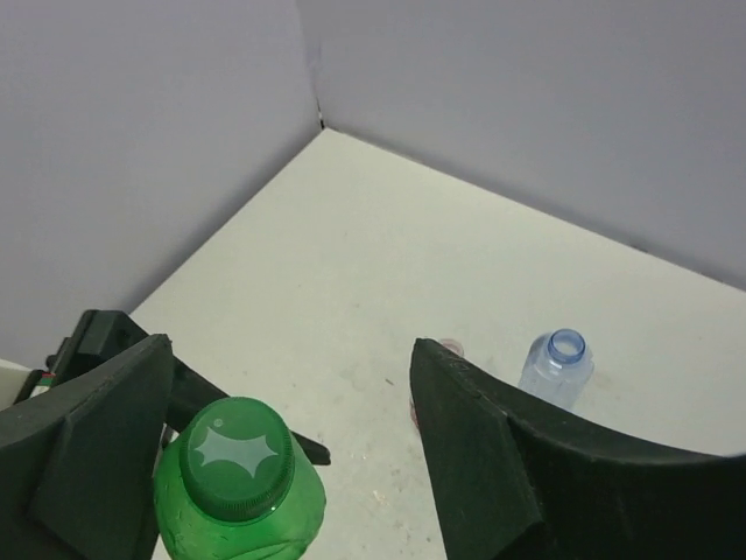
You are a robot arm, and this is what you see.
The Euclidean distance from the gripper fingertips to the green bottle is 43 millimetres.
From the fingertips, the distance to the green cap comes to 33 millimetres.
